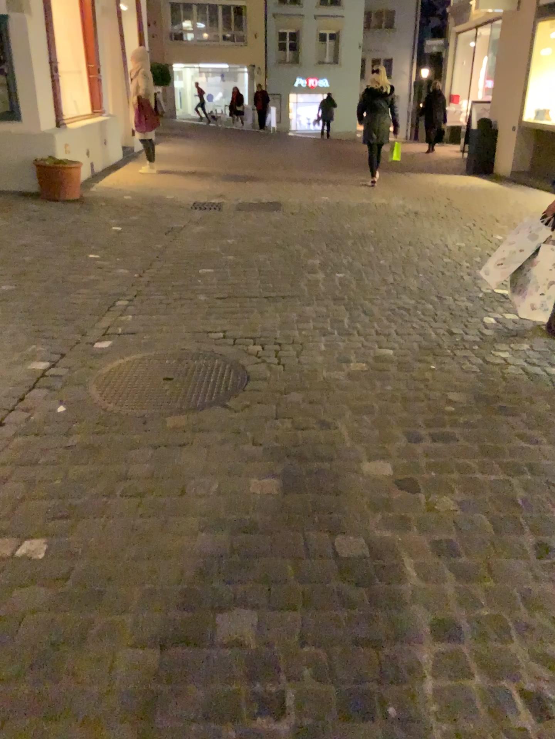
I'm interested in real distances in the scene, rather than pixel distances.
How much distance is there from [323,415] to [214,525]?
2.60 feet

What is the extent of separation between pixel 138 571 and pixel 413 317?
2.44 metres

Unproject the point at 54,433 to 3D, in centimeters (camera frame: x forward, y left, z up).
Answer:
(244, 87, -28)

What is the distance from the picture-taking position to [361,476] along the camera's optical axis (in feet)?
7.09

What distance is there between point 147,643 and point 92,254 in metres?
3.90

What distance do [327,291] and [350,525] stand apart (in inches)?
95.3

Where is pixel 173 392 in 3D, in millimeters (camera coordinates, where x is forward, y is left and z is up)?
(2756, 459, -139)

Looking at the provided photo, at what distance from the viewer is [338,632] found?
1534mm

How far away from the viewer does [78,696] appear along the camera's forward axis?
1.38 m

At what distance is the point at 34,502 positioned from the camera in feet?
6.66

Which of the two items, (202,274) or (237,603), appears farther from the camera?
(202,274)

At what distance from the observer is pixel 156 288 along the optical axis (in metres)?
4.18

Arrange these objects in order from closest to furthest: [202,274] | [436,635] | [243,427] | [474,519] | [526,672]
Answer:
1. [526,672]
2. [436,635]
3. [474,519]
4. [243,427]
5. [202,274]

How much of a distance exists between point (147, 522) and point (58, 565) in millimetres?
292

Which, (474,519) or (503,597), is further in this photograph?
(474,519)

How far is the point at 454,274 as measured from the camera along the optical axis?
15.2 ft

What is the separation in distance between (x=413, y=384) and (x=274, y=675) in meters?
1.64

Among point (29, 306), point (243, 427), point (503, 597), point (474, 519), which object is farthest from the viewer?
point (29, 306)

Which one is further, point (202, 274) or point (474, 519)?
point (202, 274)

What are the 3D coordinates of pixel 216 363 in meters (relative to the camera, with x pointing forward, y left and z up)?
(3.05, 0.29, -0.01)

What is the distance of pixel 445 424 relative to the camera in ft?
8.14

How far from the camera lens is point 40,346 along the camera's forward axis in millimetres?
3238

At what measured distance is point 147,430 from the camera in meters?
2.46
